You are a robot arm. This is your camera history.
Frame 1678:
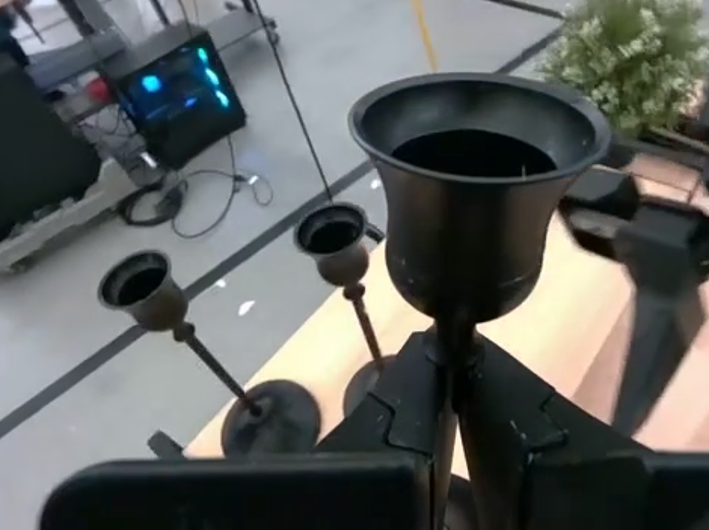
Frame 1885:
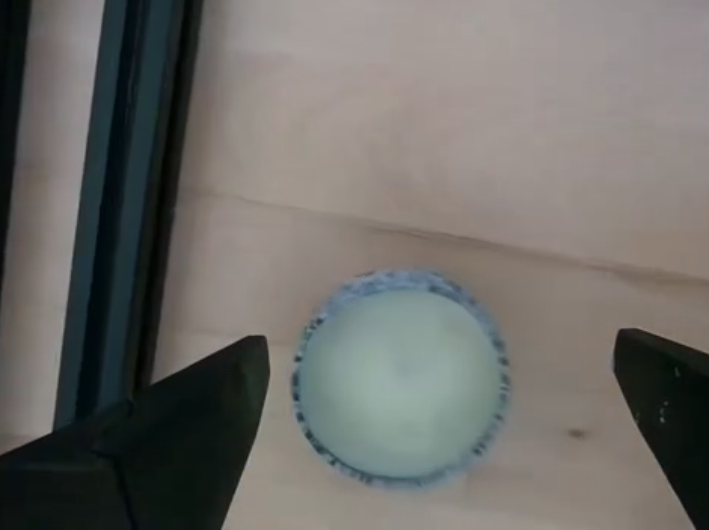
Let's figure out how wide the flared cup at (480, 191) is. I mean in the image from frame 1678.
Close to 0.033 metres.
